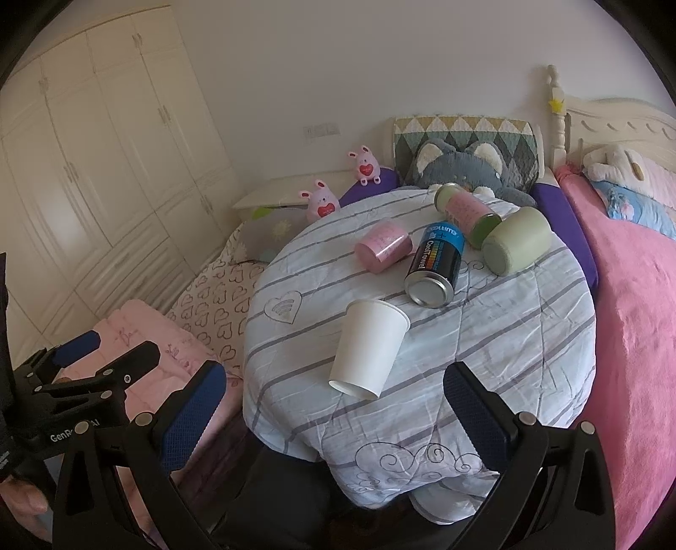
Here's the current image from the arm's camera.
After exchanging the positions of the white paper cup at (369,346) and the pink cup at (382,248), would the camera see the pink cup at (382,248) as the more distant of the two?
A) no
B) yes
A
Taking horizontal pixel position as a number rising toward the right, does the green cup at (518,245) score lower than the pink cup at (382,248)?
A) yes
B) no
B
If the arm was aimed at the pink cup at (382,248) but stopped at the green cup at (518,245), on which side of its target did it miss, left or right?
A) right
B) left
A
